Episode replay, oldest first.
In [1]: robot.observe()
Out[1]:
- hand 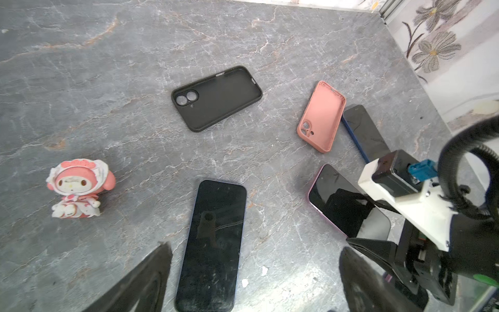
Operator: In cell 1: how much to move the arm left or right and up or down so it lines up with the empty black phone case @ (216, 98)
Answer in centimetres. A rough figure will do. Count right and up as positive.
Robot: (-6, 3)
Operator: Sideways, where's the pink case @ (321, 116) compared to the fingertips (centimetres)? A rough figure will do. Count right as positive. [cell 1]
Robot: 14
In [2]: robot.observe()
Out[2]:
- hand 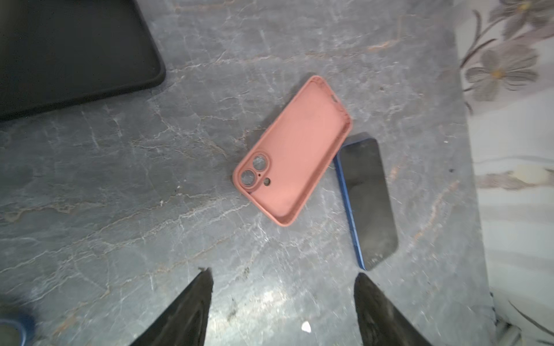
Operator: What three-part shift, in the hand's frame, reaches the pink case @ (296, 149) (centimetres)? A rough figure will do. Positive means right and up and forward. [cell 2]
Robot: (2, 1, 13)
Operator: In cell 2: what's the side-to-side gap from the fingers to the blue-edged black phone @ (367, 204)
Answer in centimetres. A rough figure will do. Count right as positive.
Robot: 11
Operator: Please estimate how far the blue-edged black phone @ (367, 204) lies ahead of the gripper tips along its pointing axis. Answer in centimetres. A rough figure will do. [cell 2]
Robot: 13
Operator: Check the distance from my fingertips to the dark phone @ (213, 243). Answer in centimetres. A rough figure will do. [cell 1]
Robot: 16
